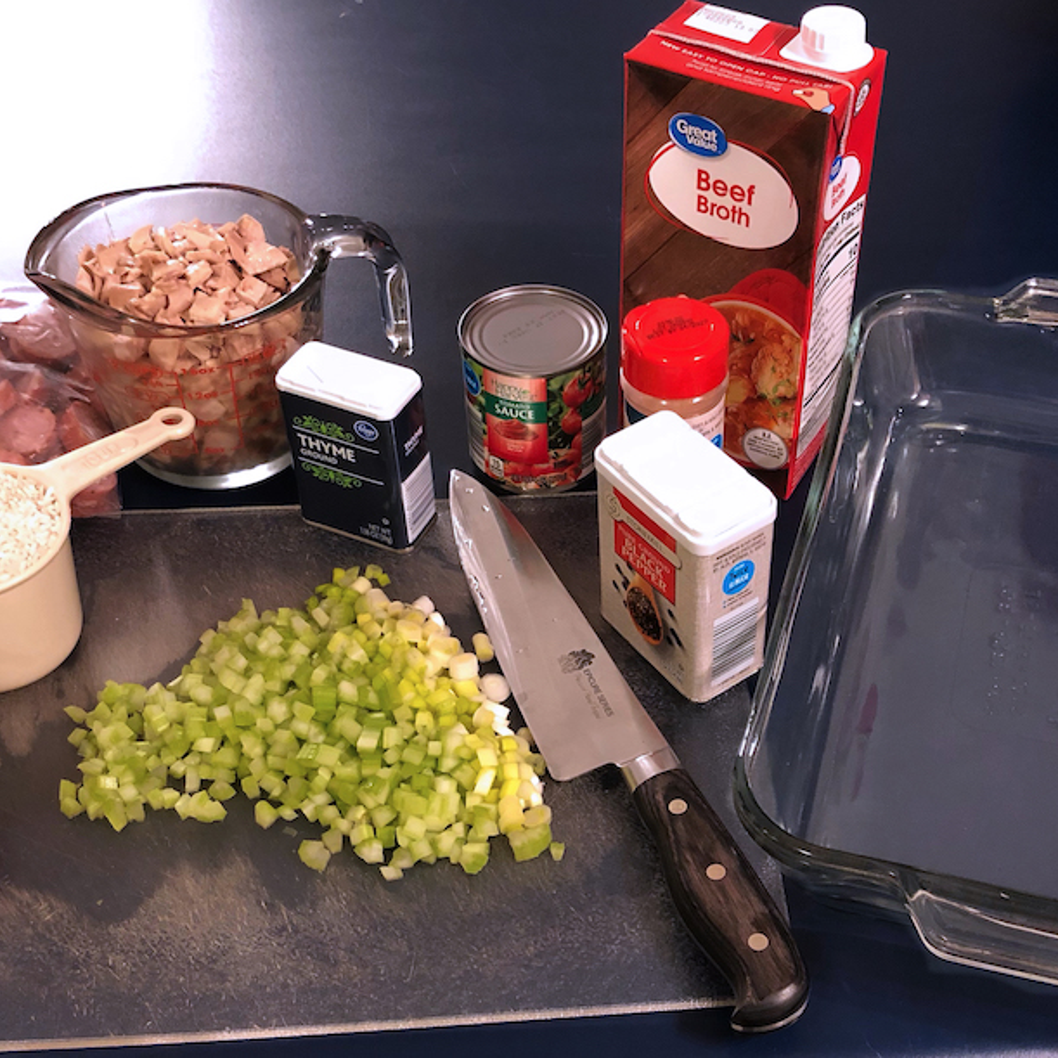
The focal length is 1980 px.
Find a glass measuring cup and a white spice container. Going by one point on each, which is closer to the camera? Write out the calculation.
Glass measuring cup: at (219, 348), depth ≈ 92.7 cm
White spice container: at (683, 553), depth ≈ 82.0 cm
Comparison: 82.0 < 92.7
Answer: white spice container
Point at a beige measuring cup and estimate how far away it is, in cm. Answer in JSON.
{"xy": [23, 599], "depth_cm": 85.7}
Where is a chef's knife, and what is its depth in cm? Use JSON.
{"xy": [631, 741], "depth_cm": 84.6}
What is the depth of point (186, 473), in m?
0.984
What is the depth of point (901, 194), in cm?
115.9
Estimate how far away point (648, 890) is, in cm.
81.7
